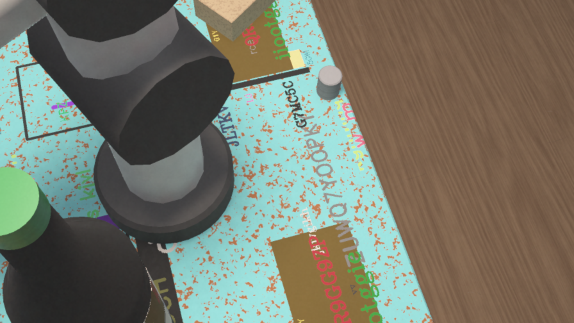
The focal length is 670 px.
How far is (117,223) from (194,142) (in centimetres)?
11.3

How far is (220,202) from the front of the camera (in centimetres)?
56.5

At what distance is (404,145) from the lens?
1.355 meters

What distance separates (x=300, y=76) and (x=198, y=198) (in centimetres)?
17.3

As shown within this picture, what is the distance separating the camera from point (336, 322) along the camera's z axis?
555 millimetres

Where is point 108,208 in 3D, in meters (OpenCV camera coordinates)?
(-0.147, 0.039, 0.557)

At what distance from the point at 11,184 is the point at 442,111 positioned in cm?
120.4

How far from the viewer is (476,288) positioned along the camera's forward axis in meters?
1.230

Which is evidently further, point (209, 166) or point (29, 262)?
point (209, 166)

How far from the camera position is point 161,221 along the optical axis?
55.2cm

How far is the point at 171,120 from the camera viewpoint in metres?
0.422

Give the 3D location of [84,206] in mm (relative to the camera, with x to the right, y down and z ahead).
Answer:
(-178, 40, 593)

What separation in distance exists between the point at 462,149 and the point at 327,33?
38.5 centimetres

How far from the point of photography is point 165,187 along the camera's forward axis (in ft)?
1.750

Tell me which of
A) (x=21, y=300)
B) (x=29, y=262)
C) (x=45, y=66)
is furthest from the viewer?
(x=45, y=66)

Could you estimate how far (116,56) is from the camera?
0.369m

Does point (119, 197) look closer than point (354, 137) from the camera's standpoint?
Yes

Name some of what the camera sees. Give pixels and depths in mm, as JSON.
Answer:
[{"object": "cylinder", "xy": [328, 82], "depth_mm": 624}]
